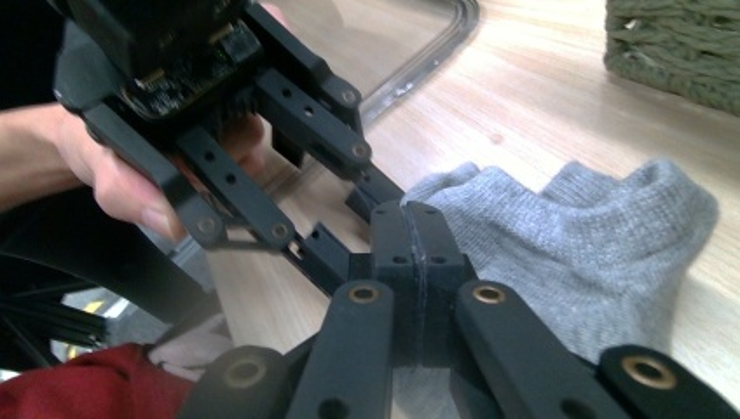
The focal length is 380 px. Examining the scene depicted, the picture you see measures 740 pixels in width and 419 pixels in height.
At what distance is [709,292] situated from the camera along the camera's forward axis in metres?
0.10

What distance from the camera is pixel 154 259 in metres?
0.42

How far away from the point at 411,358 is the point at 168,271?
1.413ft

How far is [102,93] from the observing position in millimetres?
113

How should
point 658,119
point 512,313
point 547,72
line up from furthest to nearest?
point 547,72 > point 658,119 > point 512,313

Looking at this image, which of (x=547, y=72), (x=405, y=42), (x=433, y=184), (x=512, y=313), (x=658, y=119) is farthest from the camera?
(x=405, y=42)

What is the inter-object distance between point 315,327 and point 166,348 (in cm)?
19.6

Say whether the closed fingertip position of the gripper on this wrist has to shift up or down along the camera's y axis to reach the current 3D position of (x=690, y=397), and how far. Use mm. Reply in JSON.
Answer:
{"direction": "down", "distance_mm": 17}

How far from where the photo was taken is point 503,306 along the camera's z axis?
6.2cm

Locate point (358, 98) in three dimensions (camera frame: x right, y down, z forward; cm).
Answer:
(-0.4, -4.2, 14.5)

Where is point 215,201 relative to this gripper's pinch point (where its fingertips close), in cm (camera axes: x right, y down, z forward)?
(-6.0, -0.9, 1.3)

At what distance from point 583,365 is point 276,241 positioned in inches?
3.58

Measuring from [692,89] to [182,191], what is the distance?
173 millimetres

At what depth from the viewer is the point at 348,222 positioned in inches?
7.10

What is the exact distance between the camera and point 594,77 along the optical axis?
159 mm

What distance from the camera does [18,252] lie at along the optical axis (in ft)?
1.08

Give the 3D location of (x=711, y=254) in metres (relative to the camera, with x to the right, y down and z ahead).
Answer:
(0.099, 0.013, 0.109)

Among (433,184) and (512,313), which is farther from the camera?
(433,184)

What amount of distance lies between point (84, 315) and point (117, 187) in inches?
60.46

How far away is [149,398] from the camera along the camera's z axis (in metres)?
0.23

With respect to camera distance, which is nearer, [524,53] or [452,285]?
[452,285]

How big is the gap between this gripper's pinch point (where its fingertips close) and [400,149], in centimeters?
8.6

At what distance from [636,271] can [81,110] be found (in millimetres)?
153

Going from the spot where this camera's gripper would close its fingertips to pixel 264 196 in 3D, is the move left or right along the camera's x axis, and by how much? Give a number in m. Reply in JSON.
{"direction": "left", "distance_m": 0.043}

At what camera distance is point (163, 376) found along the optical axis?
25.3 cm

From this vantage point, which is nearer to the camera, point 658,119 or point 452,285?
point 452,285

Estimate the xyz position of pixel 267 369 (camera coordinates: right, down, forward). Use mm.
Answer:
(-14, 22, 52)
